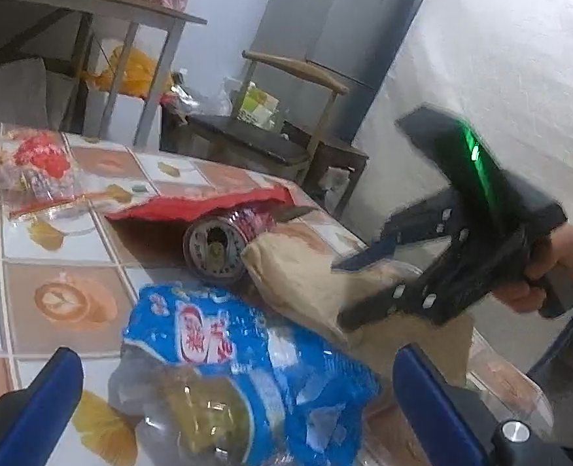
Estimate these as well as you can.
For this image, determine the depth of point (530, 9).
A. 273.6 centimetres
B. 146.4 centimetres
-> B
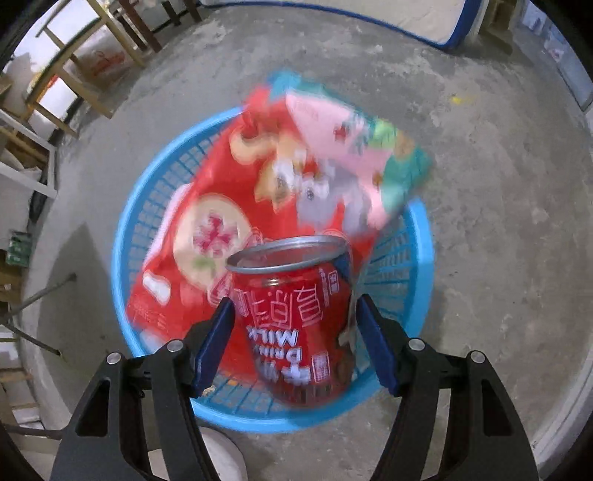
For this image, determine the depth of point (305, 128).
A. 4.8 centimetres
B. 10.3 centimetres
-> B
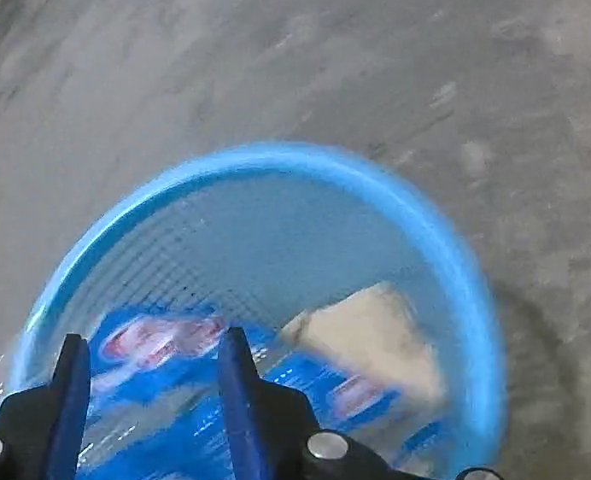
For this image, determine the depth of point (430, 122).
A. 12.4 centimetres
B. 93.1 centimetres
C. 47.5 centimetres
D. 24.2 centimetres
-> C
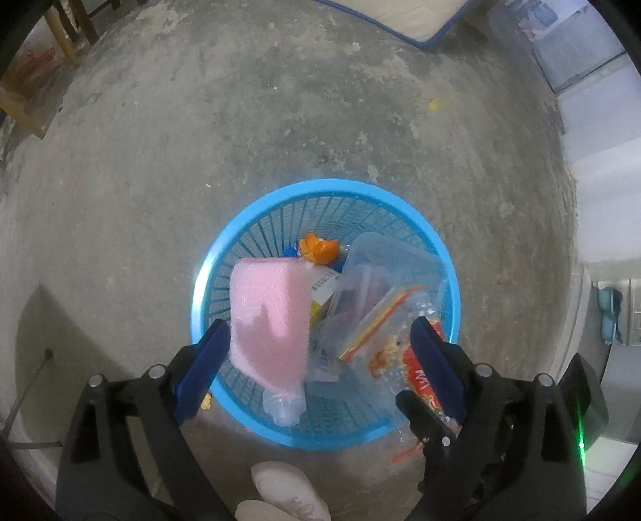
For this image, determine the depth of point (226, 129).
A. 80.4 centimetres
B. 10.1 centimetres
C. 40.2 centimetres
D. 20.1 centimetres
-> C
